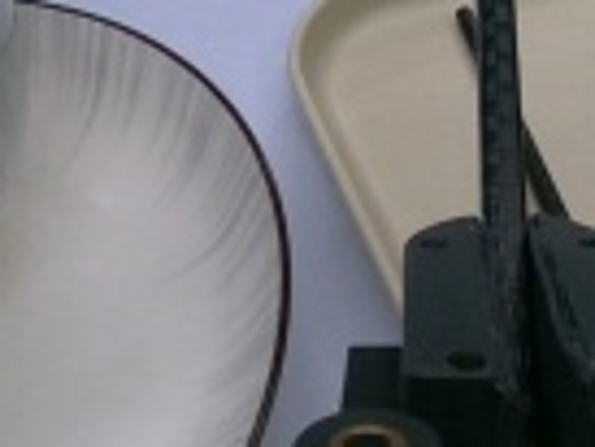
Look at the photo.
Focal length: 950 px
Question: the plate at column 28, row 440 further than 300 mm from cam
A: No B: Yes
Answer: A

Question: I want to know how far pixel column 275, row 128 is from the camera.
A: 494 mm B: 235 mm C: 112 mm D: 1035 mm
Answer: B

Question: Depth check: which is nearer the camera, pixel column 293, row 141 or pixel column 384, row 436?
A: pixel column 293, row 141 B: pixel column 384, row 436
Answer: B

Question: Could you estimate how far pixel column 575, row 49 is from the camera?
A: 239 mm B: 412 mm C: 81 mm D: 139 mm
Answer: A

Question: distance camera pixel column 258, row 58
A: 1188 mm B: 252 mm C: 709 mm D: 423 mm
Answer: B

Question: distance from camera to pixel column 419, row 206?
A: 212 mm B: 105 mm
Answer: A

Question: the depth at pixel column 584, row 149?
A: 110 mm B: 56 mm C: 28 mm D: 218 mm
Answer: D

